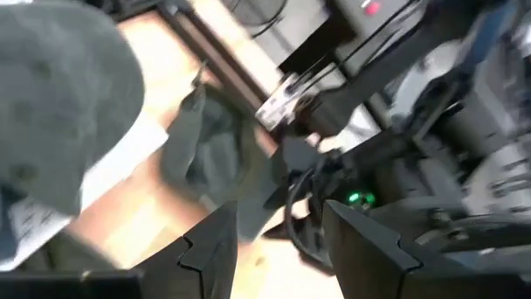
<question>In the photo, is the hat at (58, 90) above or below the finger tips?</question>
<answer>In the photo, the hat at (58, 90) is above the finger tips.</answer>
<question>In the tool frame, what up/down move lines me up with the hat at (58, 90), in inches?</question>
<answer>Go 1.4 in up.</answer>
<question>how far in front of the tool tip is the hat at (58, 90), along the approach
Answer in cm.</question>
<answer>8.5 cm forward.</answer>
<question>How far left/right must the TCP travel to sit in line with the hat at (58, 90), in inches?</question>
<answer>Best guess: 5.3 in to the left.</answer>
